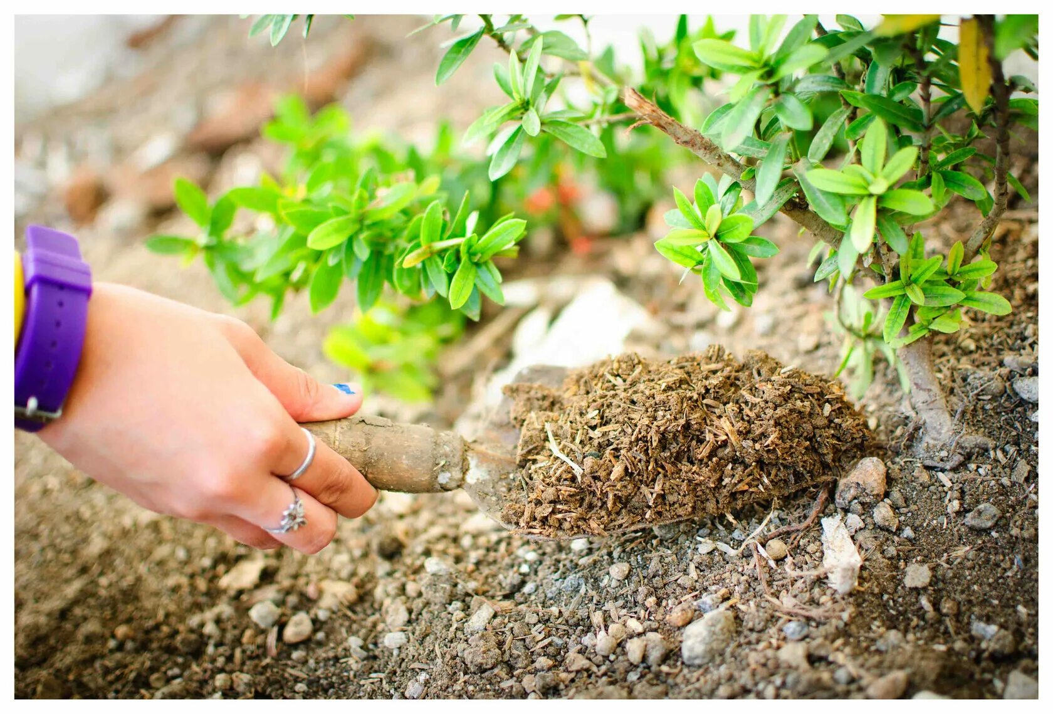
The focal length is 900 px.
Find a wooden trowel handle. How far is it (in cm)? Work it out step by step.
Position in the image: (397, 453)
Endpoints: (304, 425), (462, 472)
Apparent size = √((462 - 304)² + (472 - 425)²) = 165 px
Real size ≈ 7.7 cm
Distance = focal length · real size / apparent size = 900 · 7.7 / 165 = 42.0 cm
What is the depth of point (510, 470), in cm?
43.4
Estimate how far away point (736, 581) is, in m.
0.391
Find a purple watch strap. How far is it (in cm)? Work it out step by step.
Position in the image: (51, 325)
Endpoints: (38, 430), (59, 232)
Apparent size = √((59 - 38)² + (430 - 232)²) = 199 px
Real size ≈ 7.5 cm
Distance = focal length · real size / apparent size = 900 · 7.5 / 199 = 33.9 cm
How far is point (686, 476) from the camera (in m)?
0.393
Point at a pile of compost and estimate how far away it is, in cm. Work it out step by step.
Position in the image: (674, 441)
Endpoints: (519, 462), (860, 418)
Apparent size = √((860 - 519)² + (462 - 418)²) = 344 px
Real size ≈ 15.3 cm
Distance = focal length · real size / apparent size = 900 · 15.3 / 344 = 40.0 cm
